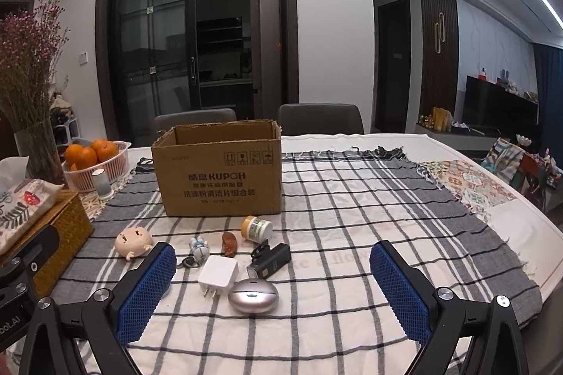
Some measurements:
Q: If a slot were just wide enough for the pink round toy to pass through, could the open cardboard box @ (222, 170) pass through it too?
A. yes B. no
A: B. no
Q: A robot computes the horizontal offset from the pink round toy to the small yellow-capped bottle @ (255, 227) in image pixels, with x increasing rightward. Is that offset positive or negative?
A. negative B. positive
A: B. positive
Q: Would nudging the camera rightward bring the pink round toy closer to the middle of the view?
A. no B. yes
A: A. no
